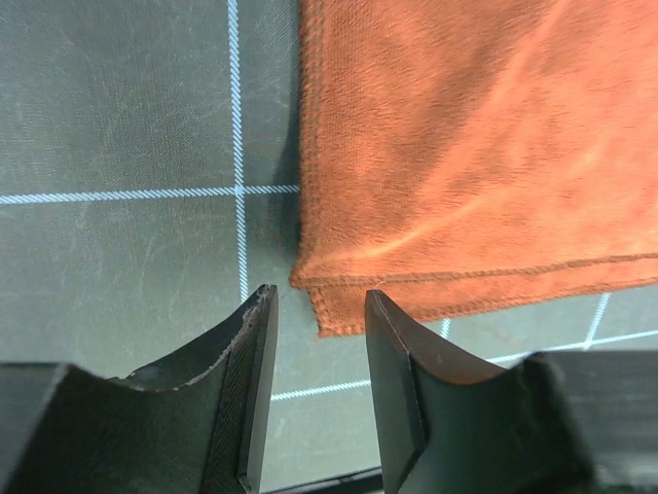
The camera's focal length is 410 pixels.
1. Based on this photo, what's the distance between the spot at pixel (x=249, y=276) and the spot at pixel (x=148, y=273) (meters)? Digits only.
0.040
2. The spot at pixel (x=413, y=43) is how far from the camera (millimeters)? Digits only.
151
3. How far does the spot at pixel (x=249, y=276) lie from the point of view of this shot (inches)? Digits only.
6.8
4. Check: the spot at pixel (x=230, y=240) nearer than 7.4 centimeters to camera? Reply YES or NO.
NO
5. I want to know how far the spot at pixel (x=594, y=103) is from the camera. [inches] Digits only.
7.2
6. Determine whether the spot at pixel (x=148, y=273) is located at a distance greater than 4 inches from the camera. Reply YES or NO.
YES
